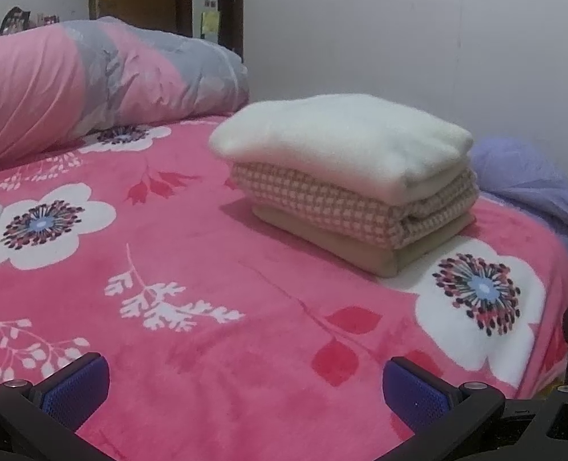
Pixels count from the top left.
nearest pick (the pink flowered bed at (187, 282), the point at (542, 252)): the pink flowered bed at (187, 282)
the point at (447, 346) vs the point at (181, 135) farther: the point at (181, 135)
camera distance the point at (429, 36) minus the point at (447, 402): 1227 millimetres
the point at (285, 49) distance from viewpoint: 1888 millimetres
depth to the point at (311, 408): 301 millimetres
line length the point at (447, 346) to the pink flowered bed at (187, 282): 278 millimetres
